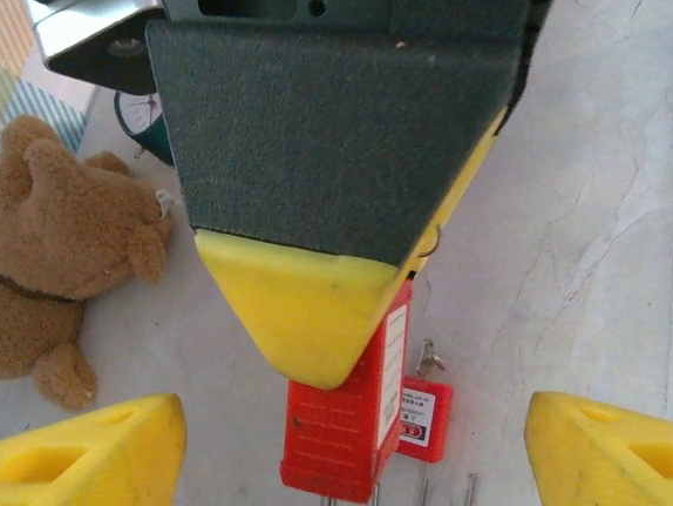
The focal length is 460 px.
[request] Sideways move to line up with the small silvery key at (x=429, y=362), please. I need it in millimeters. No need to be exact. Reply in plain English.
[reply] Compared with the fingertips, the small silvery key at (x=429, y=362) sits off to the side by 52 mm right.
